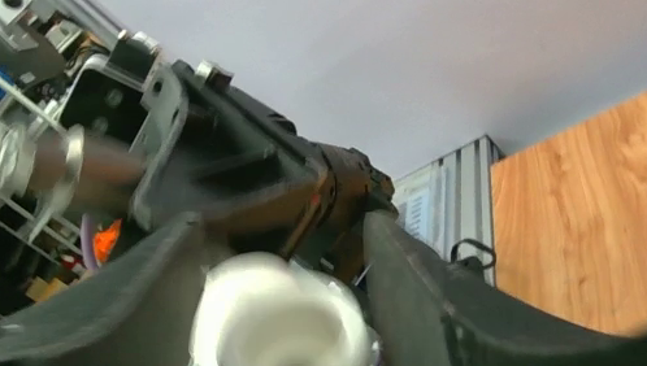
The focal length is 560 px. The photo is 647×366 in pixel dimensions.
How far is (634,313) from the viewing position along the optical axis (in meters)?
0.47

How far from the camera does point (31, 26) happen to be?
2.410ft

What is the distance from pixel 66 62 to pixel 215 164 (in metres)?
0.65

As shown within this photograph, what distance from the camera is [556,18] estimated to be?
2.105 ft

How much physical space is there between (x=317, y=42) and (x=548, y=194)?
335 millimetres

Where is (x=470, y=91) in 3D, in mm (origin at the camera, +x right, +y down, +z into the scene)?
(191, -120, 730)

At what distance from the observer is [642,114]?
1.971 ft

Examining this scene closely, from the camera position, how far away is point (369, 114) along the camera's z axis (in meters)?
0.79

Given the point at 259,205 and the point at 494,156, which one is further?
the point at 494,156

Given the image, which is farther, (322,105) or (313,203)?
(322,105)

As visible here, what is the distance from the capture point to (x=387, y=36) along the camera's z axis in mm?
700

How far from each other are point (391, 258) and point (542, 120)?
683 mm

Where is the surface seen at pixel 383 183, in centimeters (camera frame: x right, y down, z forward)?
(3.9, 0.0, 37.2)

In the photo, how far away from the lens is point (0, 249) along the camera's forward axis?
4.03 metres

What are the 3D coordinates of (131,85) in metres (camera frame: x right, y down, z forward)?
(-0.100, -0.051, 0.283)

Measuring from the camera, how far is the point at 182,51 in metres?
0.77

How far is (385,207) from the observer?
344mm

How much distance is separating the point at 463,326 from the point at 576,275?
51.4 centimetres

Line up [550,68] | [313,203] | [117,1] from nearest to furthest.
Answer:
[313,203] < [550,68] < [117,1]

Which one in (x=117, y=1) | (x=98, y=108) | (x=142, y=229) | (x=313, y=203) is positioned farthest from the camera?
(x=117, y=1)

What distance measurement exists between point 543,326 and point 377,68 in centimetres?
68.1

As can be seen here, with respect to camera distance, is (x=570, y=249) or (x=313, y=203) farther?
(x=570, y=249)

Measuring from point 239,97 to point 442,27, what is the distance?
1.516 feet
